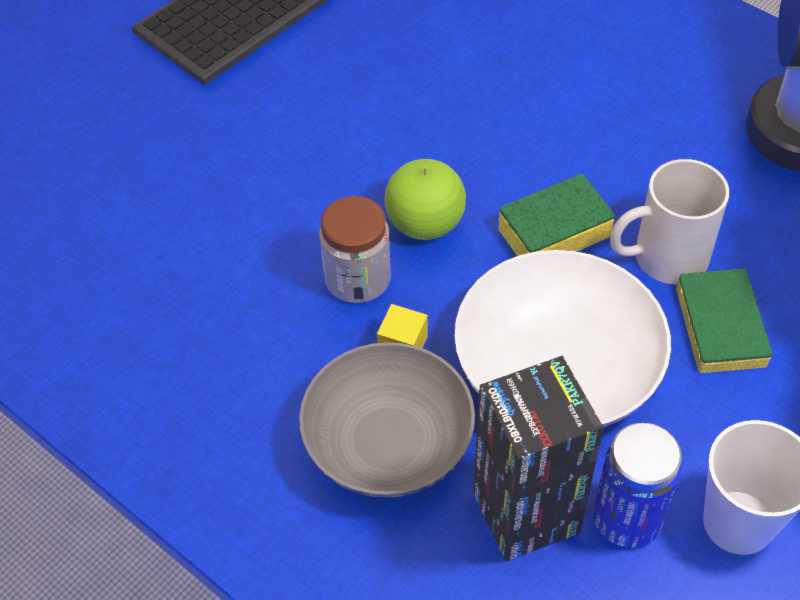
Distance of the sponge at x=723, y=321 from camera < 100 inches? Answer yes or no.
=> Yes
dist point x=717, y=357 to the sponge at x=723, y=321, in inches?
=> 1.7
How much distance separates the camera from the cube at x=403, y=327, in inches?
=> 46.4
